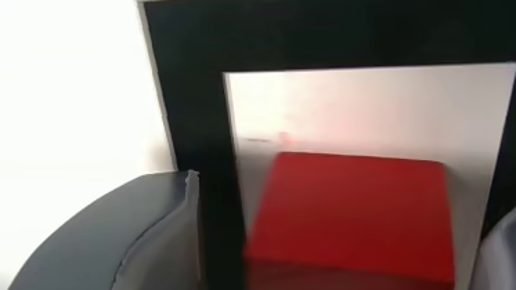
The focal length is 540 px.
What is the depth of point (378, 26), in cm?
11.2
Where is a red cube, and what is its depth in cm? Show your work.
Location: (349, 250)
Endpoints: (248, 265), (453, 277)
Span in the image = sqrt((453 - 248)^2 + (277 - 265)^2) = 205 px
True span ≈ 3.8 cm
Depth = focal length * true span / span in the image = 540 * 3.8 / 205 = 10.0 cm
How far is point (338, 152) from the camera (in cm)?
13.3
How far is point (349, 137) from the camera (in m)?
0.130
